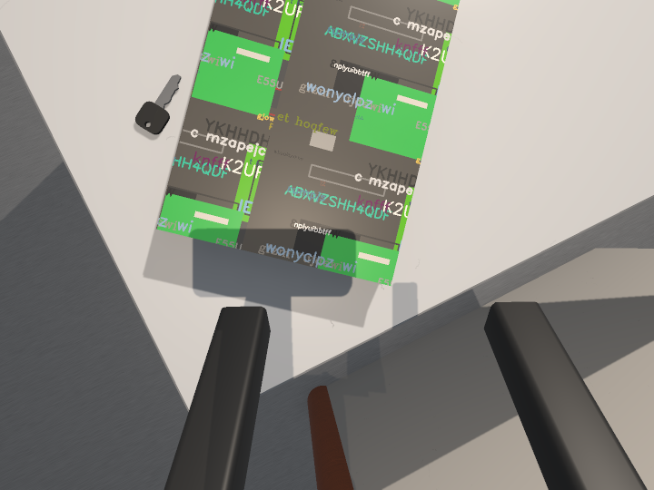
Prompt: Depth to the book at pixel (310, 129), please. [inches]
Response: 9.8

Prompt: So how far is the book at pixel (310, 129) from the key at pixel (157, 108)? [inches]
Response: 4.2

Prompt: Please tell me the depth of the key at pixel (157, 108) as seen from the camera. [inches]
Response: 10.2

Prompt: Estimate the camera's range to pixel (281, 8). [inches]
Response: 9.7

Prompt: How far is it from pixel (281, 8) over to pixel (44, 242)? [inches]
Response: 43.8

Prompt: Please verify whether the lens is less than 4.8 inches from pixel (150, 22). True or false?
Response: false

